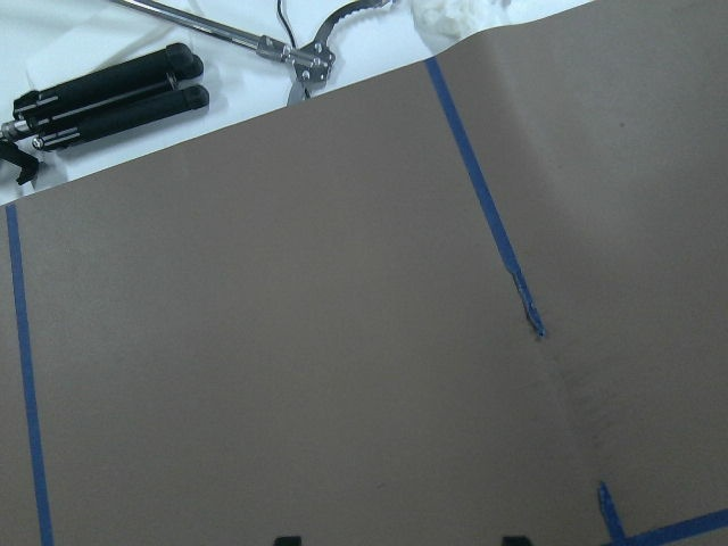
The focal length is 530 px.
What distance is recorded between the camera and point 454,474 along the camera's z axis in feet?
1.222

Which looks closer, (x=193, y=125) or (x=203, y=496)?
(x=203, y=496)

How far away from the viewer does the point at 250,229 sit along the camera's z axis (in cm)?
44.0

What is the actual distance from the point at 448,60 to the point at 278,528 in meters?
0.395

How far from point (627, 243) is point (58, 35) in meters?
0.647

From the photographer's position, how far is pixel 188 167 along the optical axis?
0.462 m

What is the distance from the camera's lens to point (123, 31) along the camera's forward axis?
0.596 meters

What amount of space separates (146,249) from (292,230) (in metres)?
0.129

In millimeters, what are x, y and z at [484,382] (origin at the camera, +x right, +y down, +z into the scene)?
(87, 77, 384)

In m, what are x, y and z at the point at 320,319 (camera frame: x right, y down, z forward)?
(-0.035, 0.034, 0.413)

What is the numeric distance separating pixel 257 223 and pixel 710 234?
1.135ft

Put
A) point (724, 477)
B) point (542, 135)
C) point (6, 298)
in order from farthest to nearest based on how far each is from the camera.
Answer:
point (6, 298) → point (542, 135) → point (724, 477)

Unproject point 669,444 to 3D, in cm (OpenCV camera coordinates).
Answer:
(20.6, 11.4, 35.7)

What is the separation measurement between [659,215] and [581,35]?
0.541 ft

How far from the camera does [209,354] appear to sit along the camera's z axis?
0.420 metres

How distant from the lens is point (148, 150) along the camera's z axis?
0.589 metres

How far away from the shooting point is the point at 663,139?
0.407m

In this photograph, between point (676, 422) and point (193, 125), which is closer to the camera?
point (676, 422)

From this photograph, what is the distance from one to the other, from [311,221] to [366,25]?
25.5 centimetres

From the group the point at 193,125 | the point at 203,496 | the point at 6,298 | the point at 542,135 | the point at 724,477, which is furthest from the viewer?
the point at 193,125

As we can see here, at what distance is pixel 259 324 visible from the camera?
1.376ft

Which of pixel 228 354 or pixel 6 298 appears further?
pixel 6 298

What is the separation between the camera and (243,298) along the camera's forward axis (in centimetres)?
42.6
